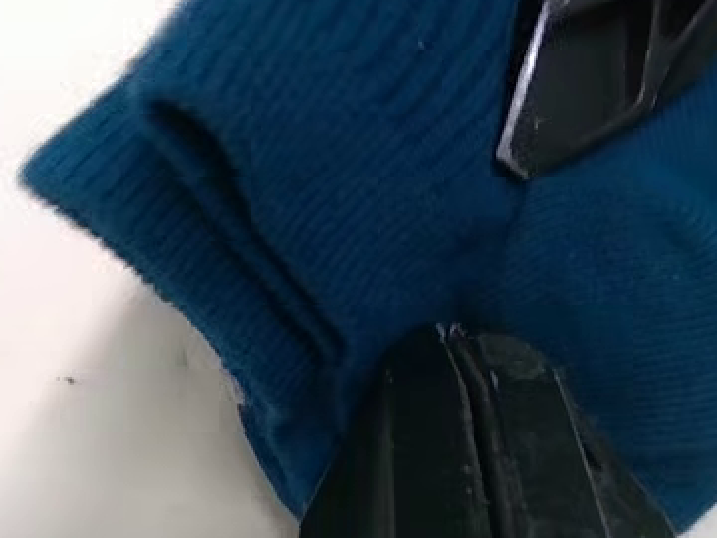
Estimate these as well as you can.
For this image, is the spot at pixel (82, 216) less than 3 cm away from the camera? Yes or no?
no
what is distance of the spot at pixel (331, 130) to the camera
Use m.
Relative to the camera, the spot at pixel (331, 130) sits at a depth of 0.073 m.
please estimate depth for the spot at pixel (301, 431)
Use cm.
The distance between the lens and the spot at pixel (301, 431) is 8.8 cm.
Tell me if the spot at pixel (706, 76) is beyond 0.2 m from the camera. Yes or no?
no
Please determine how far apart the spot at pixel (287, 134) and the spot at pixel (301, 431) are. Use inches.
Measured point to point, the spot at pixel (287, 134) and the spot at pixel (301, 431) are 1.4 in apart.
